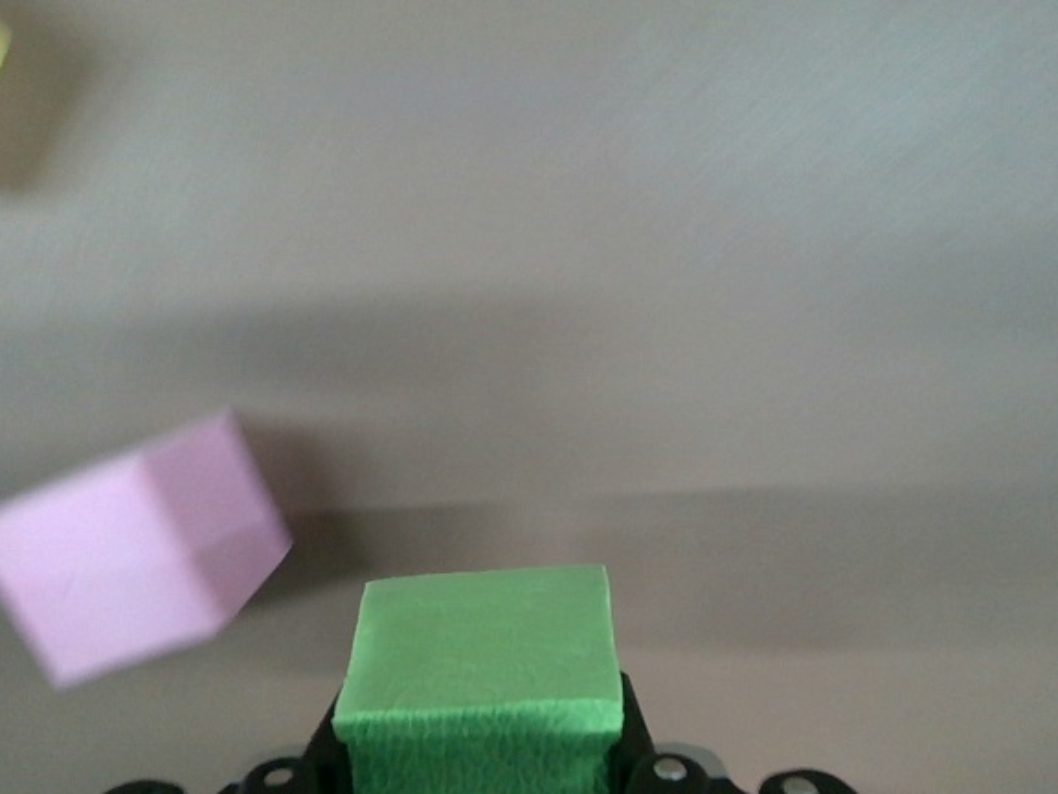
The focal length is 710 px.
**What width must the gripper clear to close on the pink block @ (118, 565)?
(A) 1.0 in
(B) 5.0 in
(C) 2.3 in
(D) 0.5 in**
(C) 2.3 in

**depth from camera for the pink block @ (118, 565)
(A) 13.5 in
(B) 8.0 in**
(B) 8.0 in

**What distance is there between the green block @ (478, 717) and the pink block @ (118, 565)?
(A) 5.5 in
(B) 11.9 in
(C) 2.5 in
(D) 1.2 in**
(A) 5.5 in

